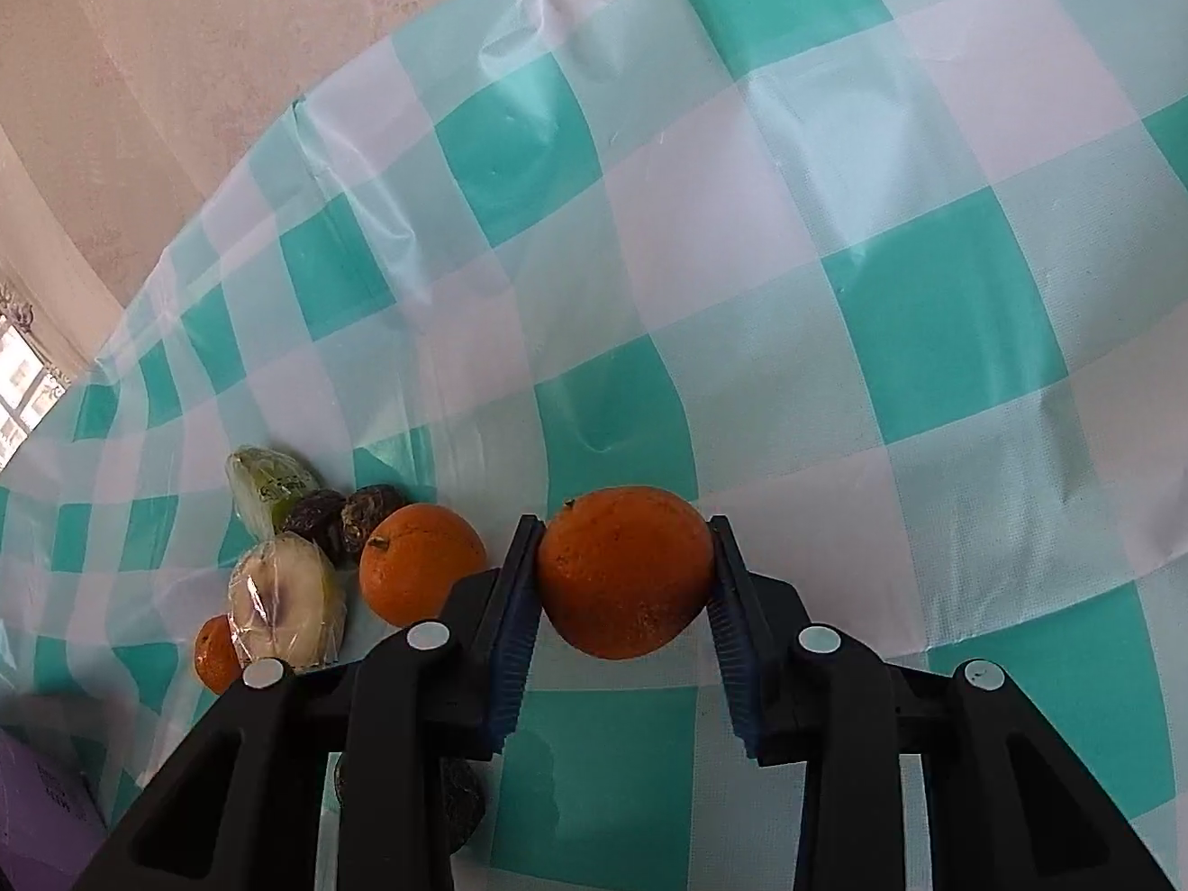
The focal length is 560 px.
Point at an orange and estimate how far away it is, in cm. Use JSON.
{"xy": [625, 570], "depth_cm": 9.5}
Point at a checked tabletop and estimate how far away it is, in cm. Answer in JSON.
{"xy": [936, 304], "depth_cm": 13.2}
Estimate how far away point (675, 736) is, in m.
0.117
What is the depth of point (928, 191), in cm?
12.8
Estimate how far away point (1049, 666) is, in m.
0.084
